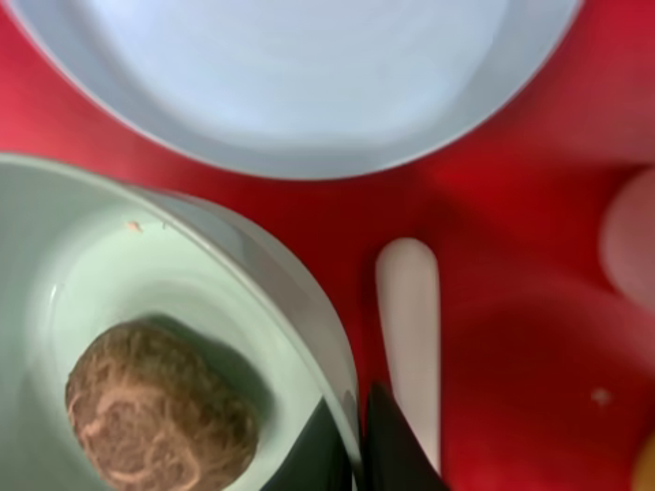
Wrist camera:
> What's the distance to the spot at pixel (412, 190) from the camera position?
15.7 cm
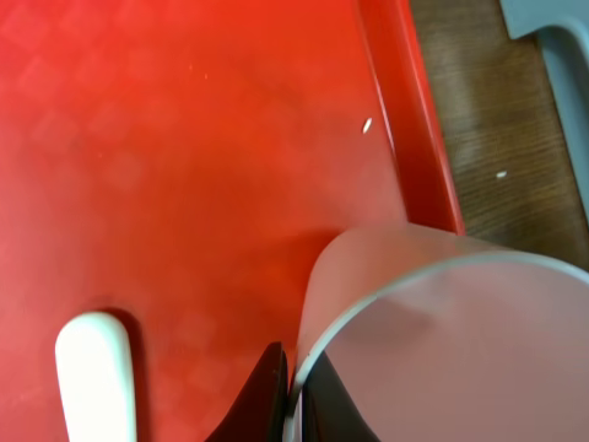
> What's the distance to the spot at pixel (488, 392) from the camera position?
12.5 cm
